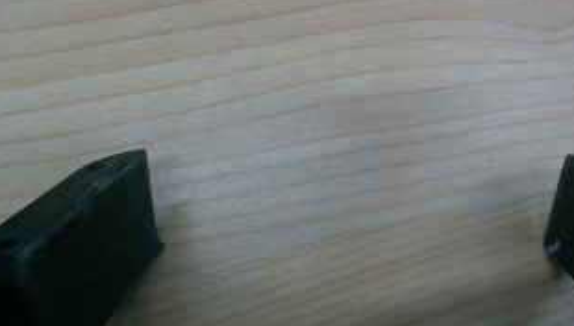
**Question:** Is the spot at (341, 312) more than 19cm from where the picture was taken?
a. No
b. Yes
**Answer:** a

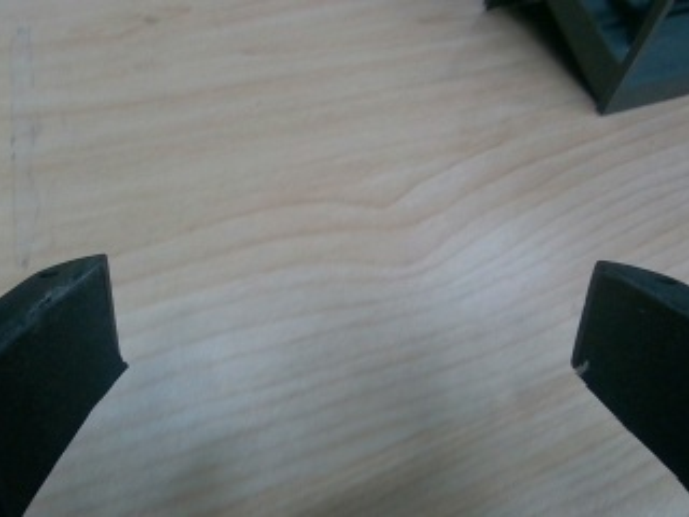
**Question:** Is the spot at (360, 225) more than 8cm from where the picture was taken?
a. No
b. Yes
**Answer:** b

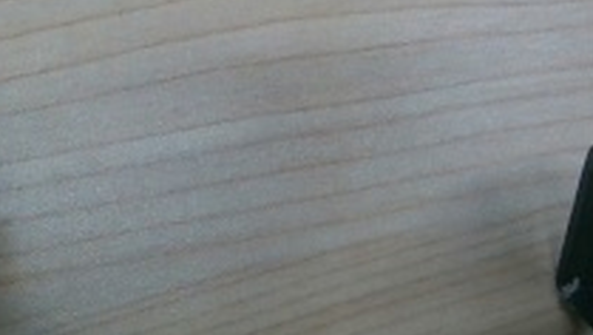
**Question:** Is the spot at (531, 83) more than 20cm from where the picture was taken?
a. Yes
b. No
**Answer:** b

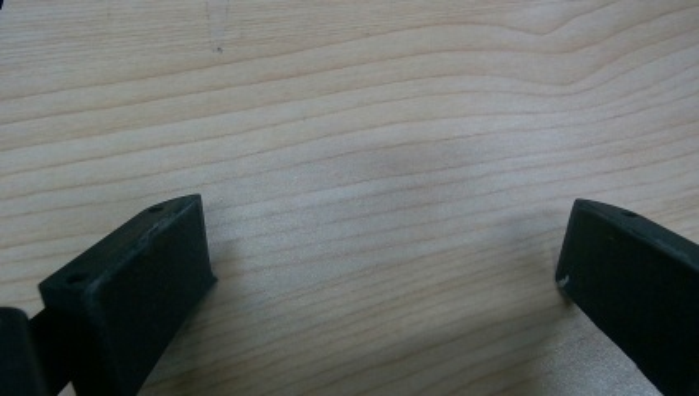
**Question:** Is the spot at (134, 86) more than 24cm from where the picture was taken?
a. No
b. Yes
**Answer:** a

